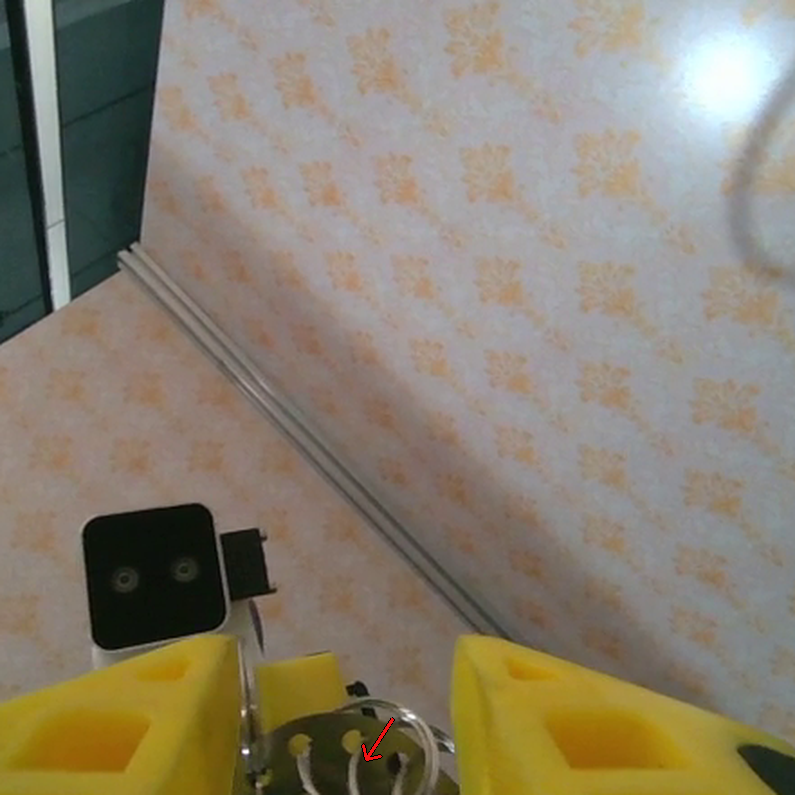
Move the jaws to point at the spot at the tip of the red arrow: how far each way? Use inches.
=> right: 0.1 inches, then down: 1.2 inches
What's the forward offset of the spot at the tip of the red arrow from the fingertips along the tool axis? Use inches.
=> 0.4 inches
